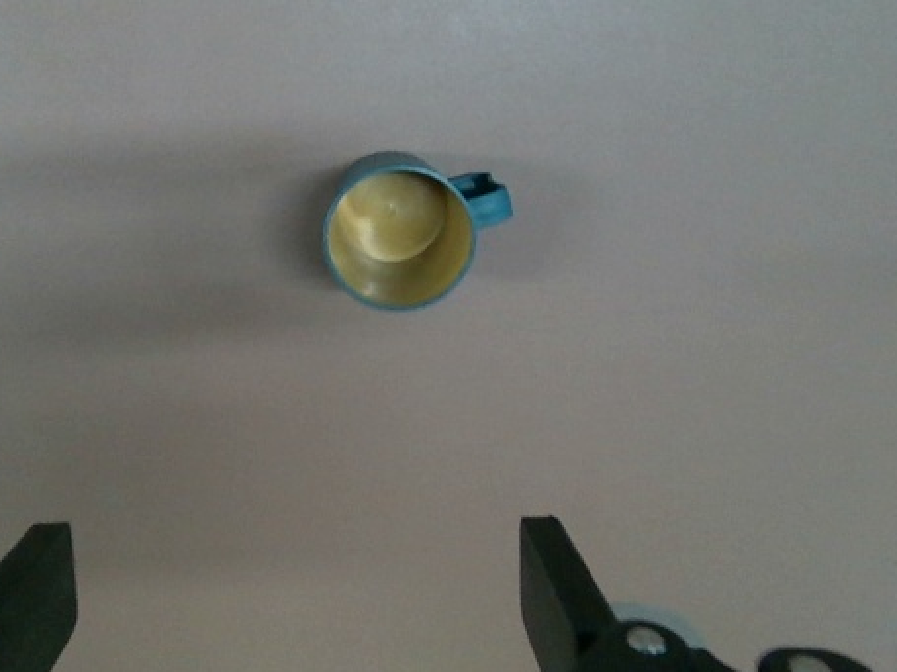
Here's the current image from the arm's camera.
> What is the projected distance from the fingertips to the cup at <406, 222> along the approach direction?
34.2 centimeters.
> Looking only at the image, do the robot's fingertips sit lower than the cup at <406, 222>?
Yes.
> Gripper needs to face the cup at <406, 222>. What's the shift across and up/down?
Right: 5.0 centimeters; up: 4.1 centimeters.
